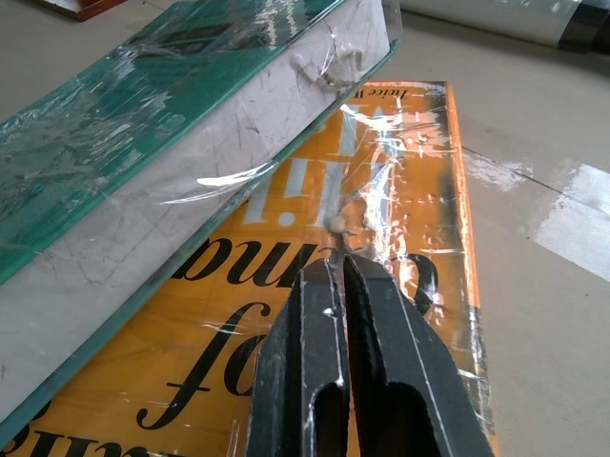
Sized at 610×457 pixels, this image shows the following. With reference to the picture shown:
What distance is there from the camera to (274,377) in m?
0.062

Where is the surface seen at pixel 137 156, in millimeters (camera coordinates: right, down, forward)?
(-46, -20, 106)

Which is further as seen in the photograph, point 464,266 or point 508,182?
point 508,182

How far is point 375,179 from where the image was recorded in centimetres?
14.0

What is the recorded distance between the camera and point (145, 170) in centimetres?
10.4

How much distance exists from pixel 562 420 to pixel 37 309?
140mm

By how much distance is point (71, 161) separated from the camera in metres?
0.124

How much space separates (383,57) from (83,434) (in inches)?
6.42

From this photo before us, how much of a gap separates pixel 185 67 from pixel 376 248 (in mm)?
101

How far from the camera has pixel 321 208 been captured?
0.447 feet

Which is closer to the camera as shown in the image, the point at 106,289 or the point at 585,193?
the point at 106,289

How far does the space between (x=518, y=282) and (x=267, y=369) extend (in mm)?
102

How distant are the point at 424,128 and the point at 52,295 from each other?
14.3cm

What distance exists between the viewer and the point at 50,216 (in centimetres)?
9.9

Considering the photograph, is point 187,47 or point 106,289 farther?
point 187,47

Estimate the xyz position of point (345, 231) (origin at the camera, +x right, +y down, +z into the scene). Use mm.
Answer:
(15, 1, 128)

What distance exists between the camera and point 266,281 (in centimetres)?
12.3

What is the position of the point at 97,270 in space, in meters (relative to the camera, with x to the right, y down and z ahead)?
(-0.055, 0.012, 0.101)

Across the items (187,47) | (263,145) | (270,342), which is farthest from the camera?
(187,47)

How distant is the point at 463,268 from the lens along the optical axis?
114mm

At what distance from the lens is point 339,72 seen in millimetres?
138

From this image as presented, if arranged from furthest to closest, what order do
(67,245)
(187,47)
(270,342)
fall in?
(187,47) > (67,245) > (270,342)

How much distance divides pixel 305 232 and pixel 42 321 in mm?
80
